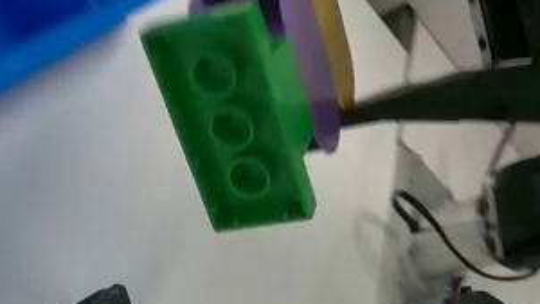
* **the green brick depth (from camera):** 19.5cm
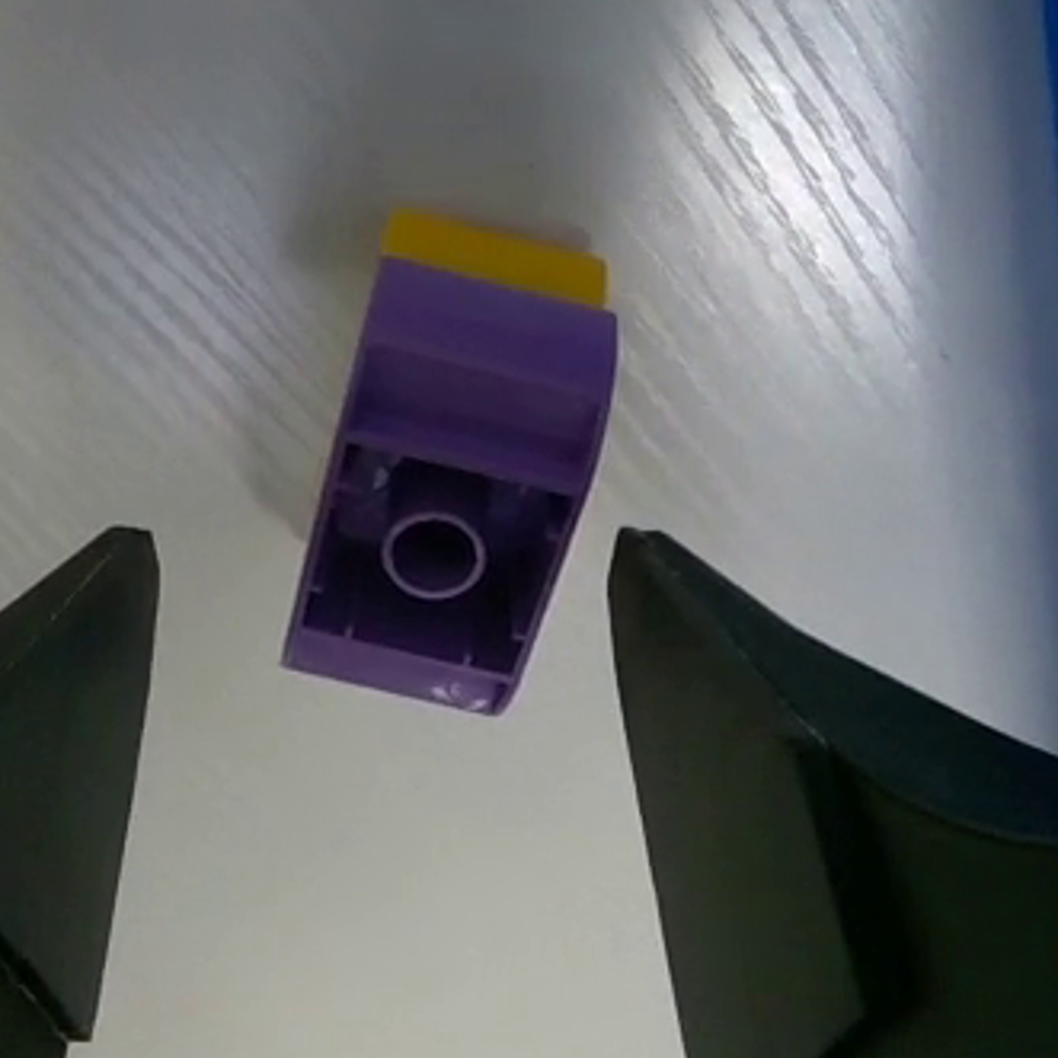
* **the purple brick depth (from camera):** 15.3cm
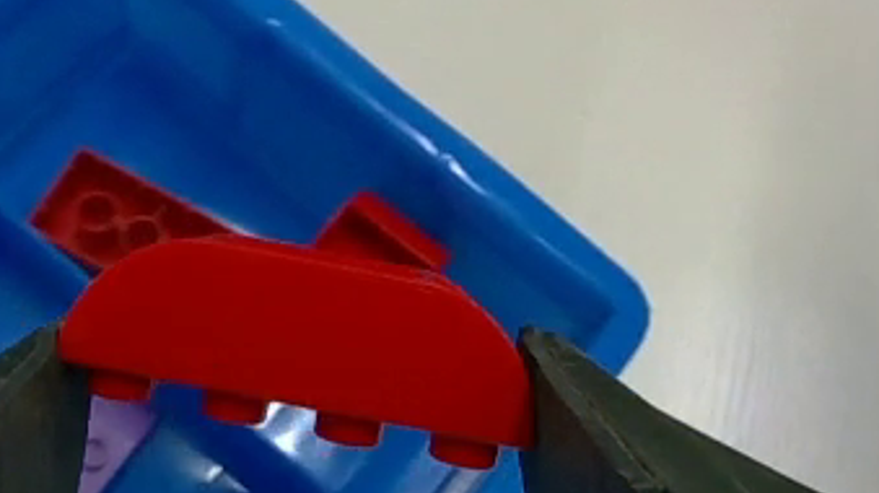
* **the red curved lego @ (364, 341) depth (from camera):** 13.1cm
